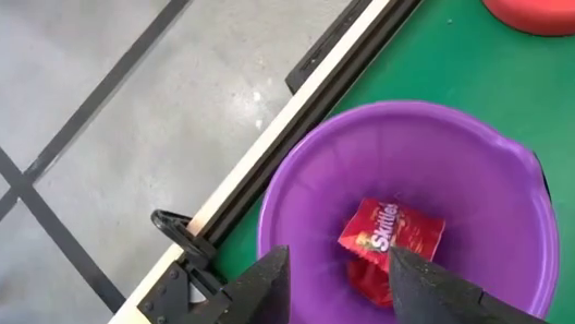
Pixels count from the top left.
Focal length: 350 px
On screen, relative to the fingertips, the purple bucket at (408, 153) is higher.
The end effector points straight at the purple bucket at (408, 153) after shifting 6.1 centimetres to the right and 0.0 centimetres up.
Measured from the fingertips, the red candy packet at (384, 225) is 18.5 centimetres away.
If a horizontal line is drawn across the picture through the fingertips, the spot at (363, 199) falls above it.
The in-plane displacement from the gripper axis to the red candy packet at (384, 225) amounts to 5.1 centimetres to the right and 6.2 centimetres down.
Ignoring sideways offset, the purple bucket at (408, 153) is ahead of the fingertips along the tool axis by 15.4 centimetres.
